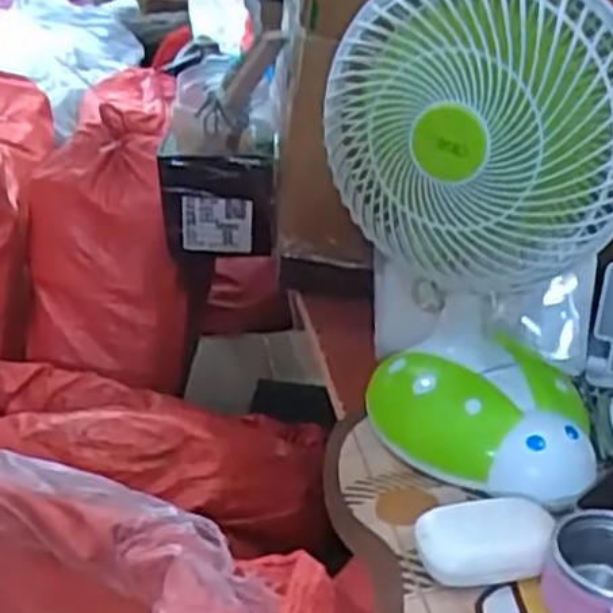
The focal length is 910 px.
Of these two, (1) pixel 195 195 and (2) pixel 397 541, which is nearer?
(2) pixel 397 541

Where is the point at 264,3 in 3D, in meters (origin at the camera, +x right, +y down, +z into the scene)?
(-0.047, -0.340, 1.015)

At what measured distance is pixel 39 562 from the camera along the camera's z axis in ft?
2.244

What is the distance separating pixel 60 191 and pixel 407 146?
0.548 metres

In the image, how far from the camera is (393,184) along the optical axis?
0.582m

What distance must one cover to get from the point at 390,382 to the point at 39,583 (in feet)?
1.010

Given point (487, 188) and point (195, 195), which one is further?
point (195, 195)

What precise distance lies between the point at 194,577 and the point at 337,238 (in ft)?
1.046

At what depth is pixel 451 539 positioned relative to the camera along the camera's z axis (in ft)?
1.820

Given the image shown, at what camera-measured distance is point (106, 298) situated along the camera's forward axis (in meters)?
1.026

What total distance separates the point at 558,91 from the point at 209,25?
1.139 m

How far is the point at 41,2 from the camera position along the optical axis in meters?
1.574

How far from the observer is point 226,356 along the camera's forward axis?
5.005 feet

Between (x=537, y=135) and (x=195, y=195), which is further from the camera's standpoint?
(x=195, y=195)

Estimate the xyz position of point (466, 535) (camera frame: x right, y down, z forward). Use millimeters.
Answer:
(98, 140, 556)

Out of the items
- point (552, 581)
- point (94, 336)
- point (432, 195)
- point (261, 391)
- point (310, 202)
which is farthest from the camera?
point (261, 391)

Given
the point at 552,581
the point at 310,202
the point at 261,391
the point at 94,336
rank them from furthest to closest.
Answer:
the point at 261,391 → the point at 94,336 → the point at 310,202 → the point at 552,581

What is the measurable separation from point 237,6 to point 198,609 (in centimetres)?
108.1

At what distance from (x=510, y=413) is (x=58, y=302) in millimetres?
618

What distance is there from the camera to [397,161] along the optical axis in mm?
582

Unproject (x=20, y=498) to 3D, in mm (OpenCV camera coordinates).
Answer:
(-197, 133, 628)

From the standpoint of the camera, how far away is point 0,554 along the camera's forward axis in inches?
26.33

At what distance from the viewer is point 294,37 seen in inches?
28.69
